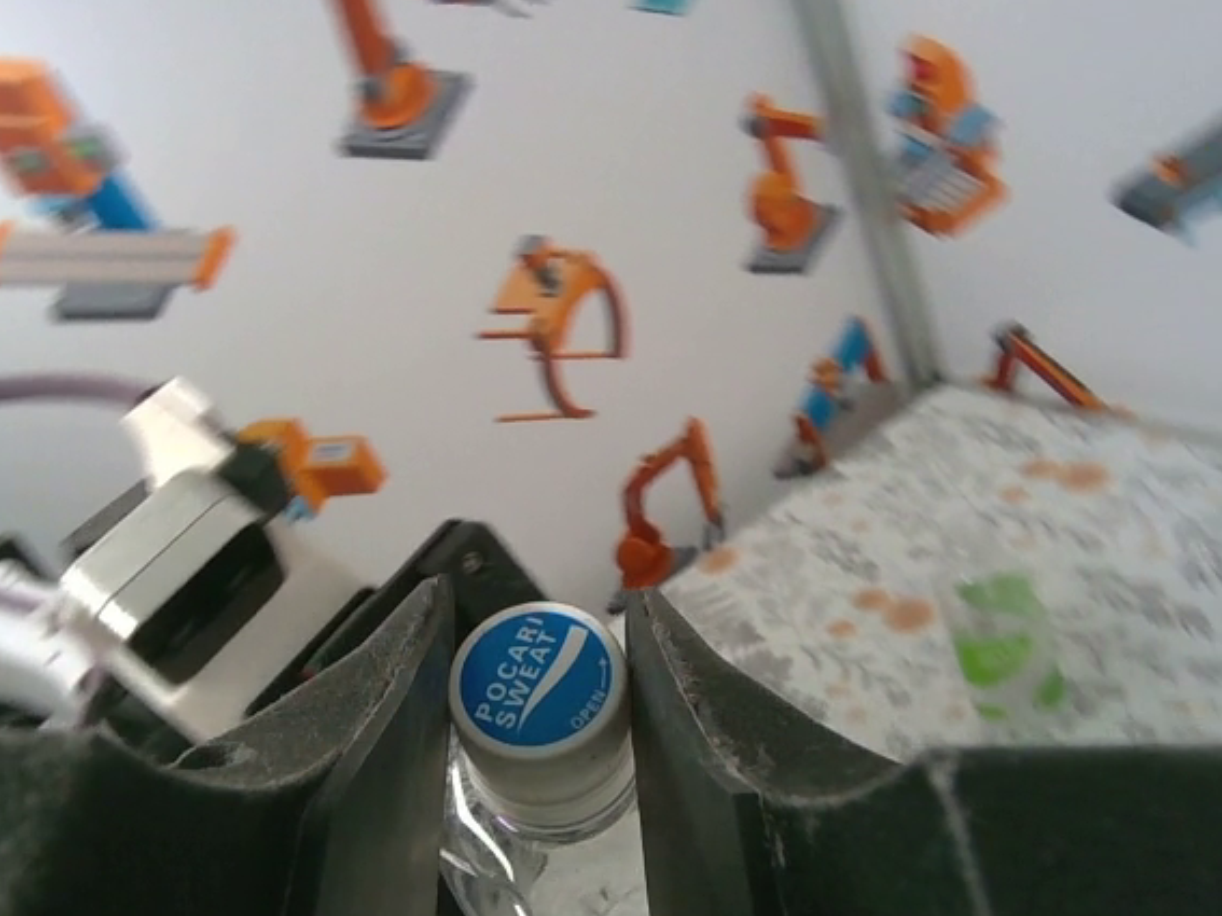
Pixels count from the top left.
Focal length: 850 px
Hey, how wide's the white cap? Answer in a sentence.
To fit around the white cap, the fingers should spread 2.6cm.
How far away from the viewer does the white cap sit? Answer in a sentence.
The distance from the camera to the white cap is 13.1cm.
